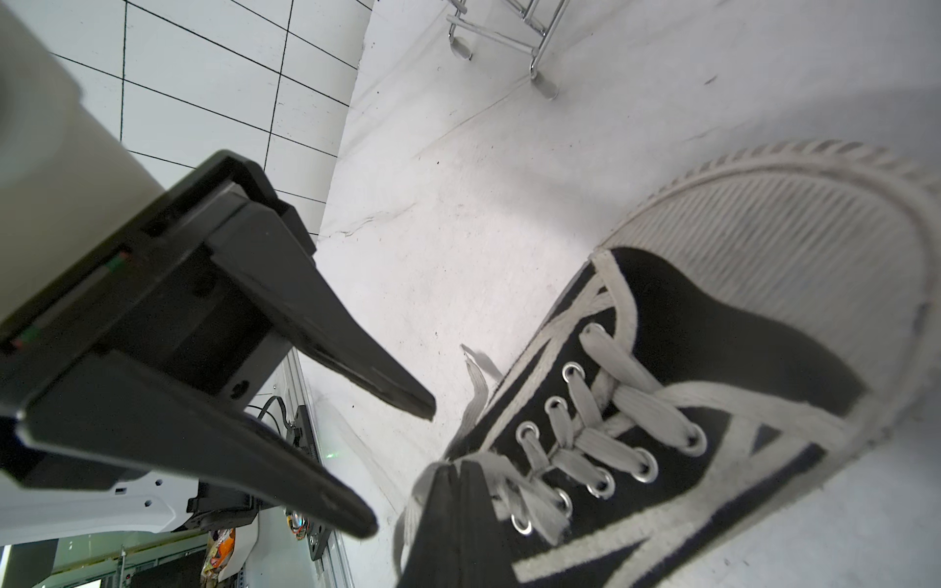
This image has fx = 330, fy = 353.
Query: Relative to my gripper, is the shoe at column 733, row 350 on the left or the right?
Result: The answer is right.
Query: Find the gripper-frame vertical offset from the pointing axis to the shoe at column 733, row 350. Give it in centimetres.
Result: It's 3.4 cm up in the gripper's frame.
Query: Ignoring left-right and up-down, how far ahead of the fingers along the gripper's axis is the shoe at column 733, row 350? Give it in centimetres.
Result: Around 1.4 cm to go.
